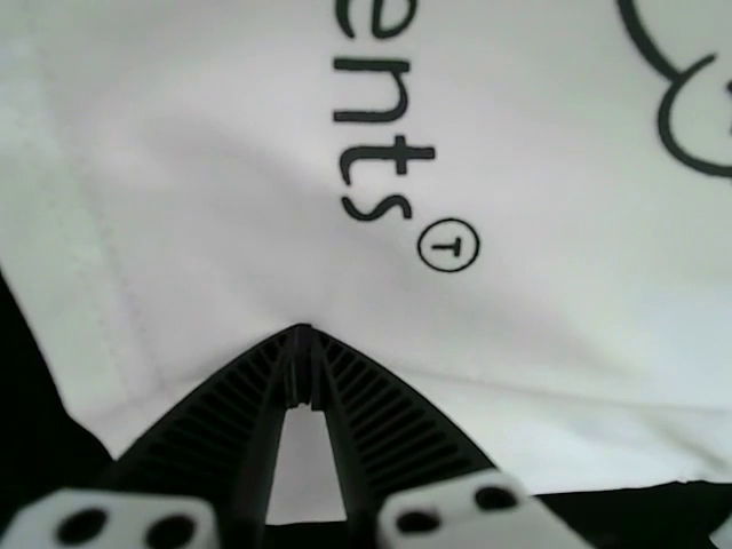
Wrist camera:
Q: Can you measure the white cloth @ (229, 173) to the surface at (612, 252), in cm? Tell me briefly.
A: About 10.5 centimeters apart.
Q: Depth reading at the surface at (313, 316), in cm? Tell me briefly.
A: Depth: 14.8 centimeters.
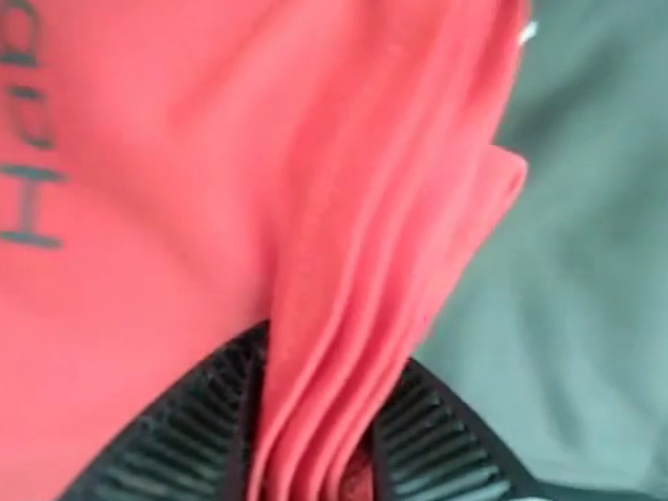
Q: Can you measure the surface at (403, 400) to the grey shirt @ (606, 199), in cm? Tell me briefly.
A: About 9.5 centimeters apart.
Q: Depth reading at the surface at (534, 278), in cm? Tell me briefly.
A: Depth: 16.3 centimeters.
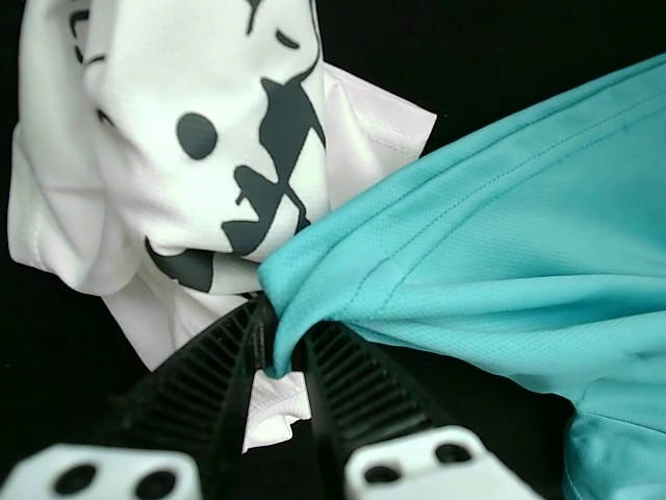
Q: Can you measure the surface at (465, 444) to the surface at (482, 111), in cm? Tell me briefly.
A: About 13.2 centimeters apart.
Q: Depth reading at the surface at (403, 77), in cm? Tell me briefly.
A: Depth: 17.3 centimeters.
